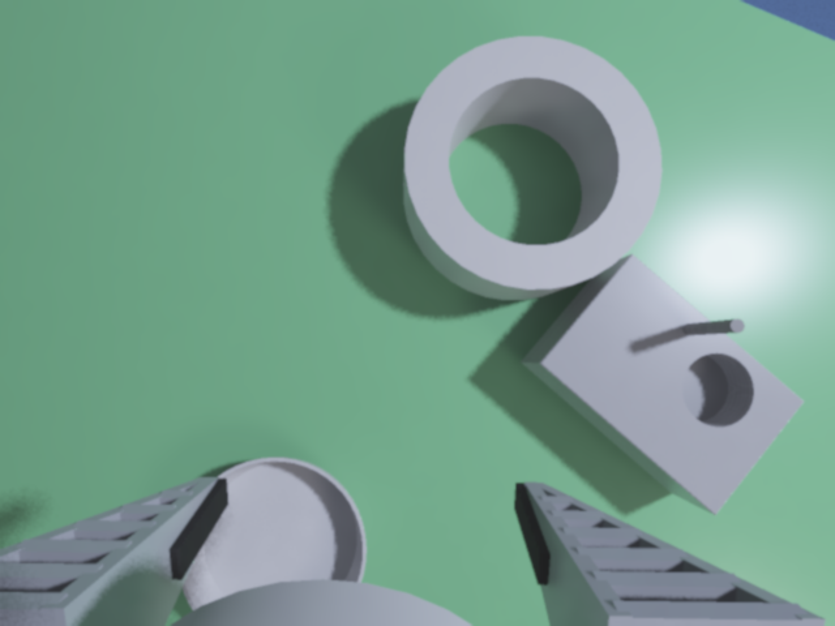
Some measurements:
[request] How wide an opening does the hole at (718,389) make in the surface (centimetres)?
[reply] 3.3 cm
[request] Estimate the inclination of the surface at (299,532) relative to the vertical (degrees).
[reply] 90°
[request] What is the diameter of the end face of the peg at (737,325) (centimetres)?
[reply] 0.6 cm
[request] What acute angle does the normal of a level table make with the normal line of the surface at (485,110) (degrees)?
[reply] 90°
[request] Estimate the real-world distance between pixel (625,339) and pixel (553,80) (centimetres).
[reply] 12.1 cm
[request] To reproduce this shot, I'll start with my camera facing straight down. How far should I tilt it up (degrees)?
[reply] 5°
